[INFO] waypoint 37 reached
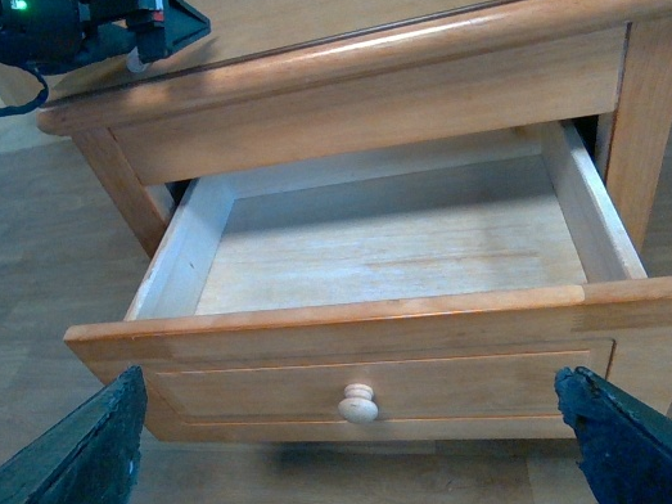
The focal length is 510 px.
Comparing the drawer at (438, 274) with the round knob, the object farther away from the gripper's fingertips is the drawer.
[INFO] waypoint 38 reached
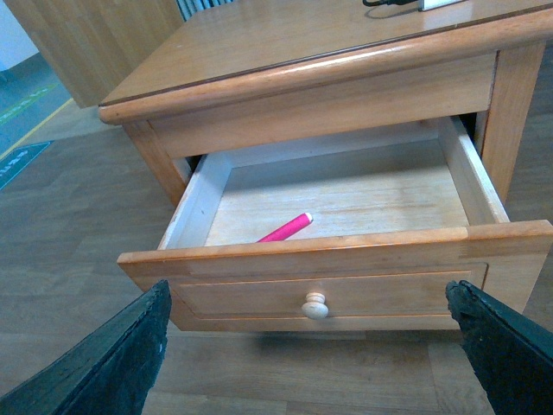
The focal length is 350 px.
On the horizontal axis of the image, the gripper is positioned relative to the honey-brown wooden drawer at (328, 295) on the left.
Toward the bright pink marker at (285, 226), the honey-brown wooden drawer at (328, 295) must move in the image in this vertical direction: up.
